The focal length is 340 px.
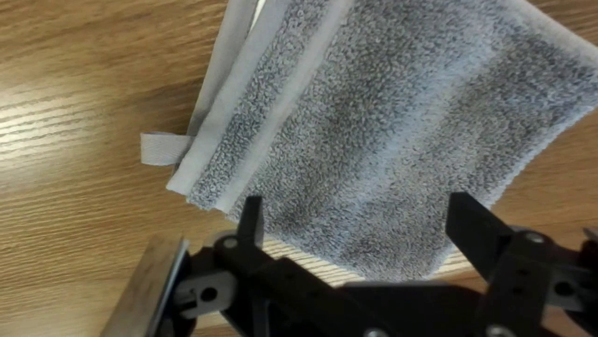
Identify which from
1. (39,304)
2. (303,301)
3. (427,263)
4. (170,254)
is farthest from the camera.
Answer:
(39,304)

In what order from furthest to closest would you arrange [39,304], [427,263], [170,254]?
[39,304] → [427,263] → [170,254]

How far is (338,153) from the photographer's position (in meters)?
0.190

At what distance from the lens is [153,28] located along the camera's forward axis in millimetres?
185

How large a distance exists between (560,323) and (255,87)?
27.7 cm

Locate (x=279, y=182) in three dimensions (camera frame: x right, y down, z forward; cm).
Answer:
(-1.2, 0.7, 20.0)

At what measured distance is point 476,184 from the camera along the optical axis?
0.194m

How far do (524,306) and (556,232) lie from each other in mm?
189

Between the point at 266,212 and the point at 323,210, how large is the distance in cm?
3.4

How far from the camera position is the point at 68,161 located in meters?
0.218

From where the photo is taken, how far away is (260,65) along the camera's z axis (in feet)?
0.573

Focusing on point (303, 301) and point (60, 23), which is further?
point (60, 23)

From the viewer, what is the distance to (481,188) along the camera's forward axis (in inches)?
7.62

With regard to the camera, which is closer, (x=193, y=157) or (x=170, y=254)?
(x=170, y=254)

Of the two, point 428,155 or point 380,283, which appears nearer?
point 380,283

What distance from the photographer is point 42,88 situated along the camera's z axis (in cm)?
20.0

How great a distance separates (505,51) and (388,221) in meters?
0.109

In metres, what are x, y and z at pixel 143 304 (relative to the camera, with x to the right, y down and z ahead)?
(-0.039, 0.034, 0.086)

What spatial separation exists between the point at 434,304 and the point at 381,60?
11.8 cm

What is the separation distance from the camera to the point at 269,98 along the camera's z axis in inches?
7.13

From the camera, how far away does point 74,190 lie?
0.745 ft

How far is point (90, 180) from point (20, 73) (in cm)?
7.2

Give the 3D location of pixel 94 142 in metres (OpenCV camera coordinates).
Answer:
(-0.128, -0.017, 0.212)
